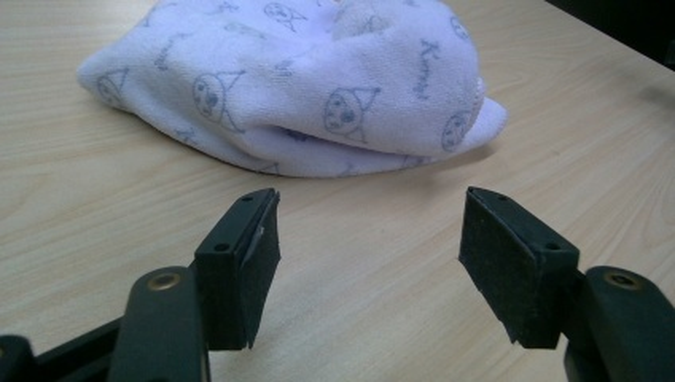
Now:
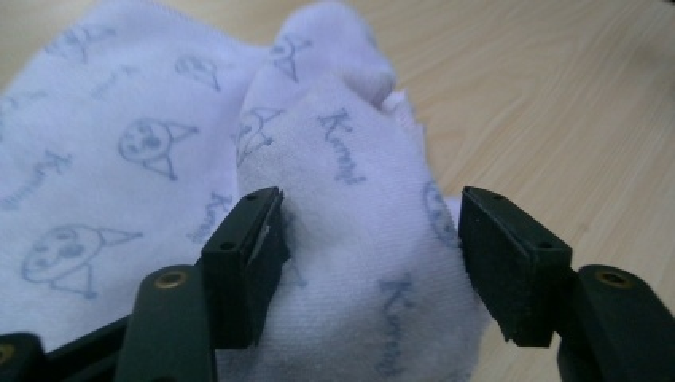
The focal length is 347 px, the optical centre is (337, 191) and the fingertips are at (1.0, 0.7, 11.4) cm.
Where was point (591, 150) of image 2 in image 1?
[570, 118]
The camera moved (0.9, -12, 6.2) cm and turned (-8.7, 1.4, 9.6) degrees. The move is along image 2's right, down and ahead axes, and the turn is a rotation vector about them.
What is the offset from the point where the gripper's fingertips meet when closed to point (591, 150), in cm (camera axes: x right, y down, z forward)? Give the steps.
Same point in image 1: (570, 118)
Lens distortion: small
With the camera's turn undone = (570, 118) rotated by (8.7, -1.4, -9.6) degrees = (550, 23)
Parallax in y = 23 − 150 = -127 px
Pixels from centre = 23 − 191 = -168 px
Depth = (focal length × move down − pixels from centre × move ahead) ÷ parallax = (347 × (-12) − (-168) × 6.2) ÷ (-127) = (-4164 − (-1041.6)) ÷ (-127) = -3122.4 ÷ (-127) = 24.6 cm
Right of the camera ≈ 18.2 cm
Down from the camera ≈ -2.9 cm
From the fingertips = (right, down, depth) − fingertips = (18.2, -2.9, 24.6) − (1.0, 0.7, 11.4) = (17.2, -3.6, 13.2) cm
Is that point where the fingertips would close? no
